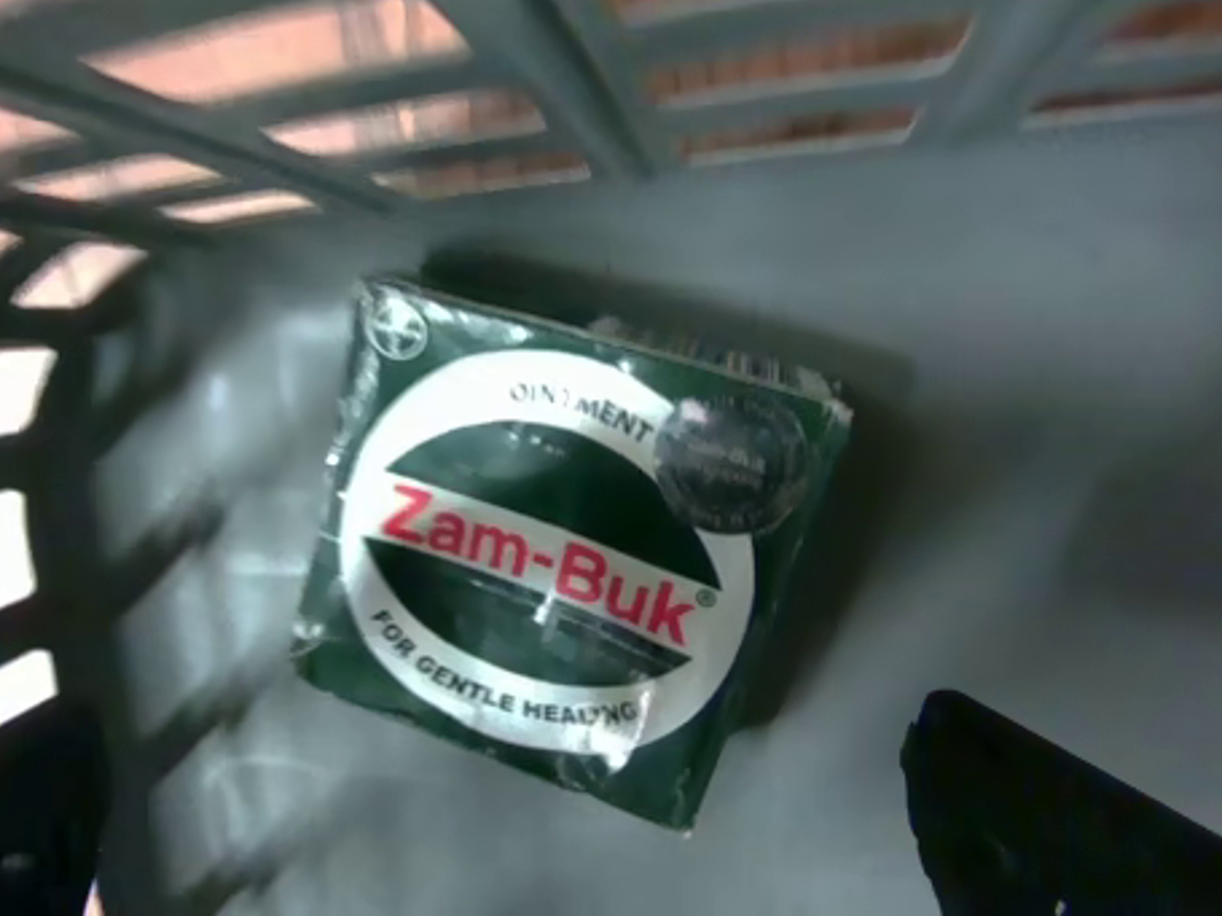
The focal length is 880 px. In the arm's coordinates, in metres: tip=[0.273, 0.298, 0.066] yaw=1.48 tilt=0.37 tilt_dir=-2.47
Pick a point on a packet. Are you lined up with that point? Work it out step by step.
Packet: pixel (584, 468)
Where the gripper would land: (538, 648)
Error right in the picture: about 0.006 m
Error up in the picture: about 0.026 m
Picture right, in the arm's axes = (cos(yaw), sin(yaw)) = (cos(1.48), sin(1.48)) = (0.091, 0.996)
Picture up, in the arm's axes = (-sin(yaw), cos(yaw)) = (-0.996, 0.091)
Move = error right * picture right + error up * picture up = 0.006 * (0.091, 0.996) + 0.026 * (-0.996, 0.091) = (-0.025, 0.008) m
Target = tip + move = (0.273, 0.298) + (-0.025, 0.008) = (0.248, 0.306) m
Distance to move = sqrt((-0.025)^2 + 0.008^2) = 0.026 m
Lined up (within 0.02 m)? 0.026 >= 0.02, so no
